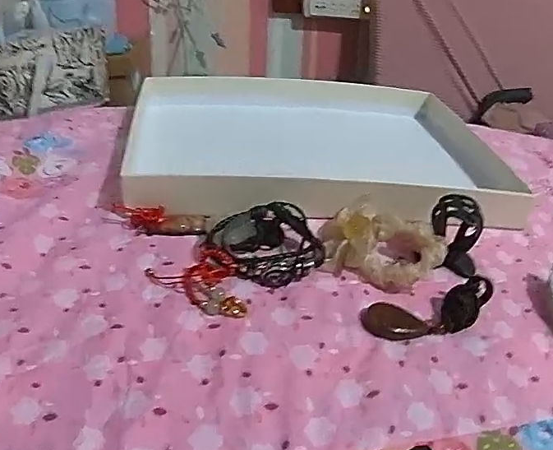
Where in the image can you see the beige scrunchie?

(392, 249)

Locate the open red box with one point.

The camera can't see the open red box from here.

Point to a red tassel charm.

(215, 282)

What's the depth to the empty white tray at (310, 150)? Tell me briefly.

47.3 centimetres or so.

Length of the straight line joining pixel (186, 53) and pixel (285, 70)? Tell me briefly.

Around 26.0 centimetres.

Distance of pixel (399, 331) relative to pixel (219, 299)? Tell me briefly.

Close to 10.3 centimetres.

Which one is deeper in the image, the brown pendant at (396, 319) or pixel (412, 39)? Answer in a sentence.

I'd go with pixel (412, 39).

